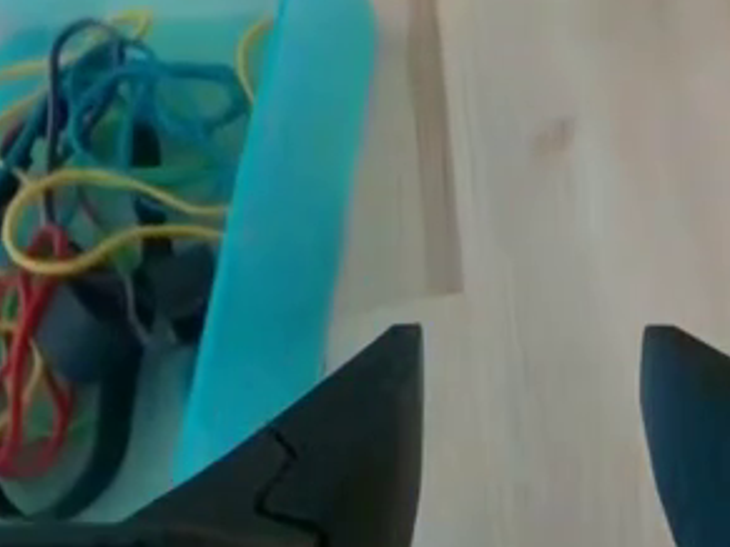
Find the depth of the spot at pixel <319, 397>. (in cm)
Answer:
Somewhere near 8.3 cm.
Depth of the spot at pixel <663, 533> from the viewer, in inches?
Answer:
Approximately 7.5 in.
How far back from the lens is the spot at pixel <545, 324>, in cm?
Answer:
21.8 cm from the camera.
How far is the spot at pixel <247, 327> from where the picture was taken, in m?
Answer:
Maybe 0.191 m.
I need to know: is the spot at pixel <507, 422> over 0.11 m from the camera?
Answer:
Yes.
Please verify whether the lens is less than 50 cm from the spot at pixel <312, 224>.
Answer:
Yes.
